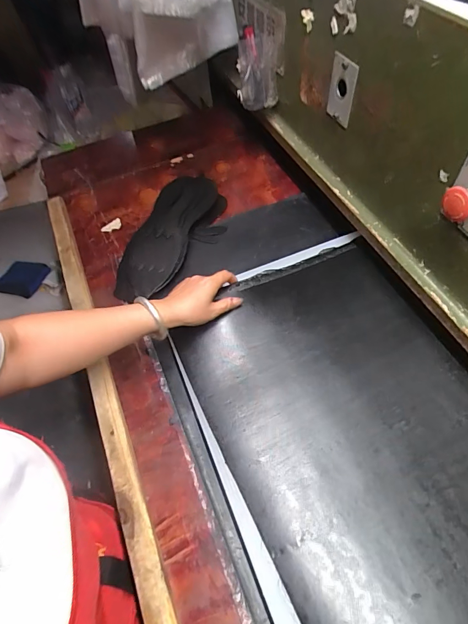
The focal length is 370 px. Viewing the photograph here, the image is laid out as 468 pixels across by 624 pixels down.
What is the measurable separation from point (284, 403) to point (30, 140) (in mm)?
1172

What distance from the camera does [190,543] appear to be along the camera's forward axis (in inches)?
17.81

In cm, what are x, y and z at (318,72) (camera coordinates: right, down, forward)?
(14.0, -39.5, 61.9)

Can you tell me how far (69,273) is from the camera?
2.221 ft

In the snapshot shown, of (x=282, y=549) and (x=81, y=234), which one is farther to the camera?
(x=81, y=234)

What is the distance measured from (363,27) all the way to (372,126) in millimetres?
123

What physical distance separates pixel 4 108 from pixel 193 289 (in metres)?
1.11

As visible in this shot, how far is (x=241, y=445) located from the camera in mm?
484

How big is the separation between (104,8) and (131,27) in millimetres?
50

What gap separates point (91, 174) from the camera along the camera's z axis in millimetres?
867

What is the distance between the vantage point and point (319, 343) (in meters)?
0.56

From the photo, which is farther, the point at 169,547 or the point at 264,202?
the point at 264,202

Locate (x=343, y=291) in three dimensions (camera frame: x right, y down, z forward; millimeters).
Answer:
(178, -34, 609)

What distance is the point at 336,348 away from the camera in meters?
0.56

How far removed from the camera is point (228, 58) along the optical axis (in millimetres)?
795

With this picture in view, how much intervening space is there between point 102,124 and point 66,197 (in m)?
0.55

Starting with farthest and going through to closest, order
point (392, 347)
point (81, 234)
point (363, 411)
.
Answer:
point (81, 234) > point (392, 347) > point (363, 411)

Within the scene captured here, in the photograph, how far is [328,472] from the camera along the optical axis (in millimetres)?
457

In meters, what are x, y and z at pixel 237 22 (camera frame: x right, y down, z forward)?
(0.006, -0.601, 0.779)

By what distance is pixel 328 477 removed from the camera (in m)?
0.45

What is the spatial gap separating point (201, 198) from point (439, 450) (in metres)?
0.59

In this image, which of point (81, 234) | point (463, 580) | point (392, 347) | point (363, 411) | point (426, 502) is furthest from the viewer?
point (81, 234)

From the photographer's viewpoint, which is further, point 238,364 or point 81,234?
point 81,234
